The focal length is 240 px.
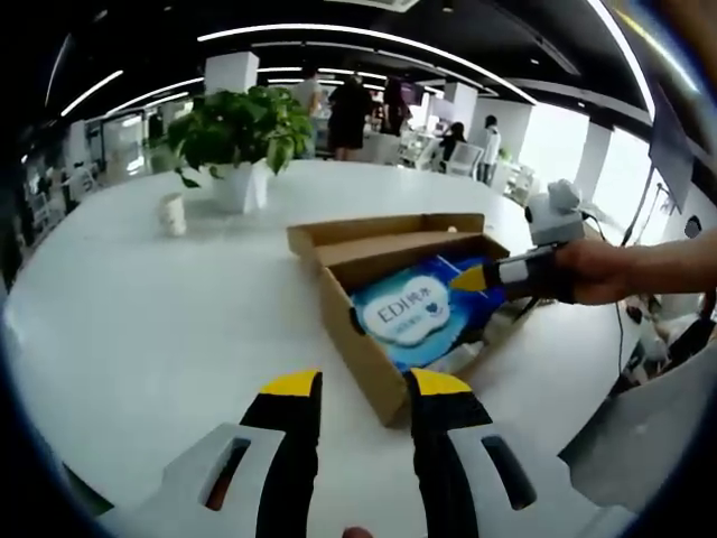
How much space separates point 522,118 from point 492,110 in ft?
3.089

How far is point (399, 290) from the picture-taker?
28.5 centimetres

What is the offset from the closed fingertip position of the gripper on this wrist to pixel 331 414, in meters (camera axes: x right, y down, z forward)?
(-0.032, 0.092, 0.074)

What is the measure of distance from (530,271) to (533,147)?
598.7 cm

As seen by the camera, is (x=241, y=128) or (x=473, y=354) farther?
(x=241, y=128)

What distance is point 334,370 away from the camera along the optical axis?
0.239 m

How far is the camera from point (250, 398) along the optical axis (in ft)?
0.635

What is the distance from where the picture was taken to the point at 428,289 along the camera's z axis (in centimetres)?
28.6

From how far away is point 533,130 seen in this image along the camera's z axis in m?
3.896

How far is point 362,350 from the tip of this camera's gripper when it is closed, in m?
0.075

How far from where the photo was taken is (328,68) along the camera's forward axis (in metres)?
4.516

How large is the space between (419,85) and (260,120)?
3.465 meters

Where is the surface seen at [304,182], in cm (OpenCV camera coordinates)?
(-20.4, -27.9, 71.9)

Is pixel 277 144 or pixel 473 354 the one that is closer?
pixel 473 354

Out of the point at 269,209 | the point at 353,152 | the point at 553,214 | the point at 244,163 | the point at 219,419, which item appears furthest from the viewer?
the point at 353,152

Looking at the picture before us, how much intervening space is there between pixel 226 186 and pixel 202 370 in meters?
0.399

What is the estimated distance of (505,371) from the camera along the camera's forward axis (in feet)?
0.838

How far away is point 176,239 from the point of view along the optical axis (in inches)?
14.99

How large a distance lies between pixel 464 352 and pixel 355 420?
141 mm

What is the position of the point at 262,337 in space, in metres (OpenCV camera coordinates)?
(-0.124, 0.083, 0.255)

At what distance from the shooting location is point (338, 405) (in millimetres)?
208

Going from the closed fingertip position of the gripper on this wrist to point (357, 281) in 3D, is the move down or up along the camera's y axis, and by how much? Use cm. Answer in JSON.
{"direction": "up", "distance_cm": 3.4}

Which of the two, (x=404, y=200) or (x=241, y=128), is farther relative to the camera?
(x=404, y=200)

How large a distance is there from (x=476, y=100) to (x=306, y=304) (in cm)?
728.5

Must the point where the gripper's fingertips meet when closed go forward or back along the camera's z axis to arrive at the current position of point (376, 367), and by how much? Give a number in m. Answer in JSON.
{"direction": "forward", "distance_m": 0.055}

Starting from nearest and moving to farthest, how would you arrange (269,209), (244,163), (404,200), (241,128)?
(241,128), (244,163), (269,209), (404,200)

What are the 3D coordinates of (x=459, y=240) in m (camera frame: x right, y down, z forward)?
(0.143, -0.042, 0.343)
